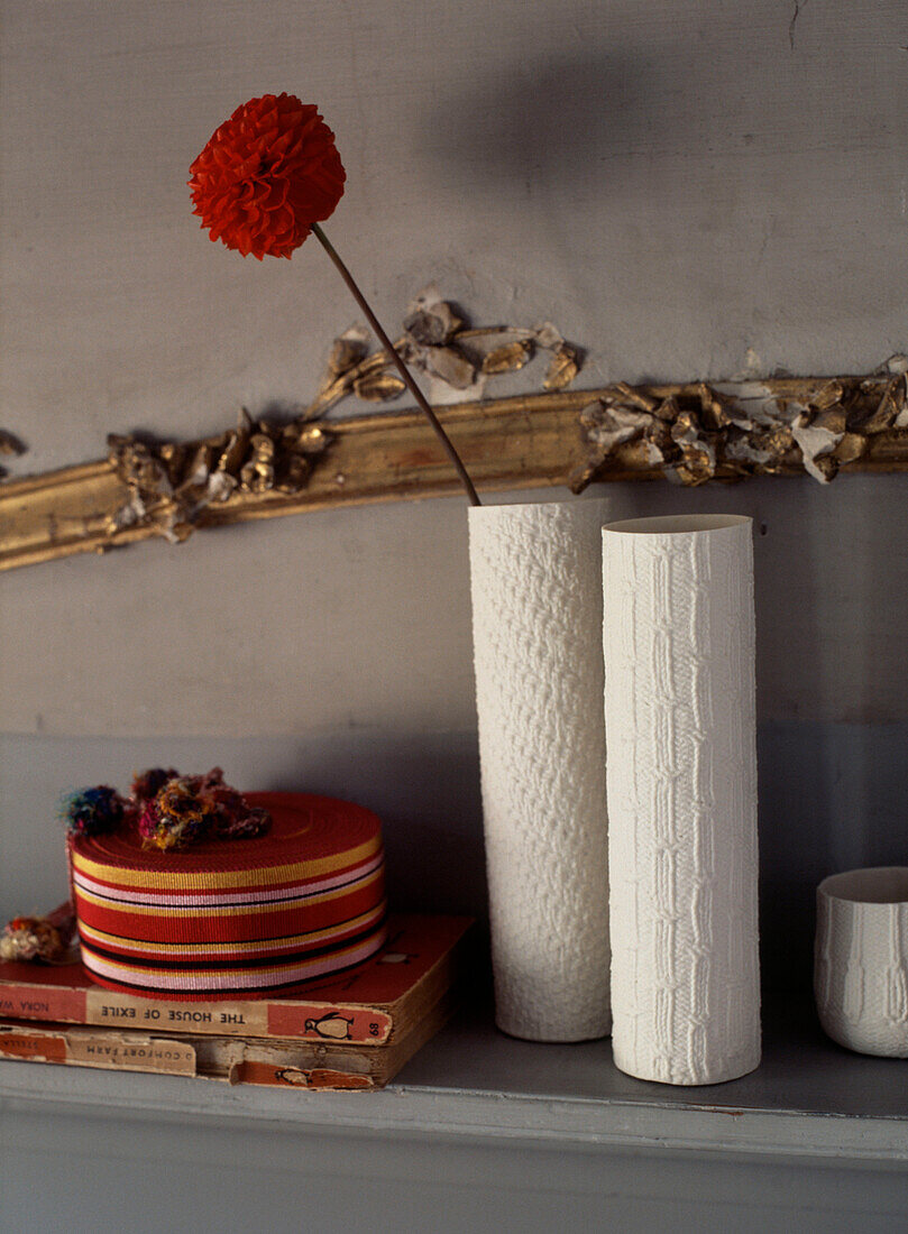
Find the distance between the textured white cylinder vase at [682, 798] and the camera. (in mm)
The textured white cylinder vase at [682, 798] sits about 698 mm away.

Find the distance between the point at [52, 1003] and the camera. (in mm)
The point at [52, 1003] sits about 759 mm away.

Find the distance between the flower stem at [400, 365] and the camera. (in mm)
The flower stem at [400, 365] sits about 753 mm away.

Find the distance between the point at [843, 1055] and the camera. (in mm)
The point at [843, 1055] sits about 734 mm away.

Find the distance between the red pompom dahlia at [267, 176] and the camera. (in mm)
The red pompom dahlia at [267, 176] sits about 707 mm away.

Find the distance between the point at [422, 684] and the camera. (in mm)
The point at [422, 684] sits about 831 mm away.

